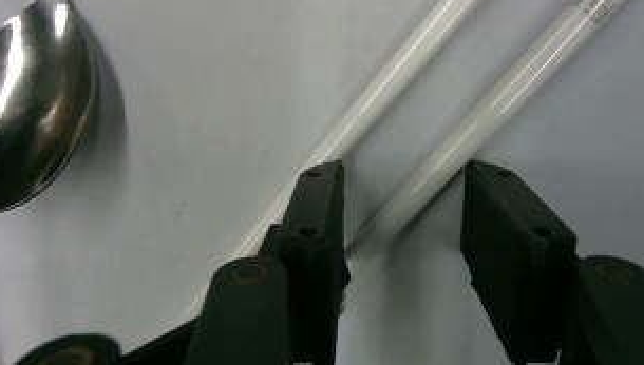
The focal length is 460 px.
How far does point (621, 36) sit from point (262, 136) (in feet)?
0.277

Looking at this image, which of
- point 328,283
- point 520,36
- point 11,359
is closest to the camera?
point 328,283

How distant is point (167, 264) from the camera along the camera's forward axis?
0.127 m

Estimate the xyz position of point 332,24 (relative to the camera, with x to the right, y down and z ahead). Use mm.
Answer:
(3, -36, 104)

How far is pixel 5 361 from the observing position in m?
0.146

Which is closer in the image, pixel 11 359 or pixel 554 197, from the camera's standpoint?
pixel 554 197

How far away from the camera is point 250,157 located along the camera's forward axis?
11.6cm

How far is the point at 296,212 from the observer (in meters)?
0.078

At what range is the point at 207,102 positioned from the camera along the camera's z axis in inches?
4.53

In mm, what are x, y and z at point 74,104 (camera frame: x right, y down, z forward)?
(-56, -18, 110)

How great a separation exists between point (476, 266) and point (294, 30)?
0.066 meters

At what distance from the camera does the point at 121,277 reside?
131mm

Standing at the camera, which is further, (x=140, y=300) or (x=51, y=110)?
(x=140, y=300)

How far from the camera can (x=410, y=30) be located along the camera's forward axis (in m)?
0.101

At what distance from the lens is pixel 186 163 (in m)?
0.120

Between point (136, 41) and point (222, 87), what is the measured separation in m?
0.024

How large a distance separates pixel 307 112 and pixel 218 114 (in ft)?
0.073

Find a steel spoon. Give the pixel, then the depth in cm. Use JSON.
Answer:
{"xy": [9, 112], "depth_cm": 10.6}
